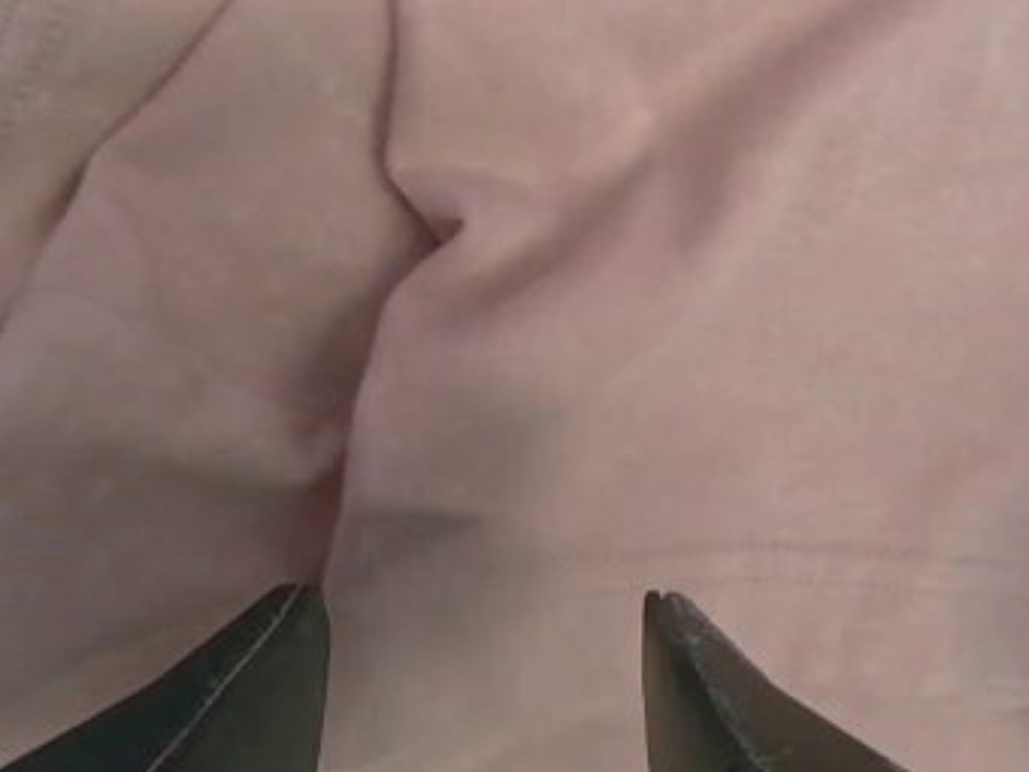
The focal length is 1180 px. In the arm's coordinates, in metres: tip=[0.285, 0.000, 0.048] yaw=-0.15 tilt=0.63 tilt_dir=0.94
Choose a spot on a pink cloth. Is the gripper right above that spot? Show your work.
Pink cloth: pixel (488, 155)
Going straight down, the gripper lands at: (429, 534)
Error right in the image ≈ 0.012 m
Error up in the image ≈ 0.053 m
Image right, in the arm's axes = (cos(yaw), sin(yaw)) = (cos(-0.15), sin(-0.15)) = (0.989, -0.149)
Image up, in the arm's axes = (-sin(yaw), cos(yaw)) = (0.149, 0.989)
Move = error right × image right + error up × image up = 0.012 × (0.989, -0.149) + 0.053 × (0.149, 0.989) = (0.020, 0.051) m
Goal = tip + move = (0.285, 0.000) + (0.020, 0.051) = (0.305, 0.051) m
Length of the move = √(0.020² + 0.051²) = 0.055 m
Lined up (within 0.02 m)? 0.055 ≥ 0.02, so no
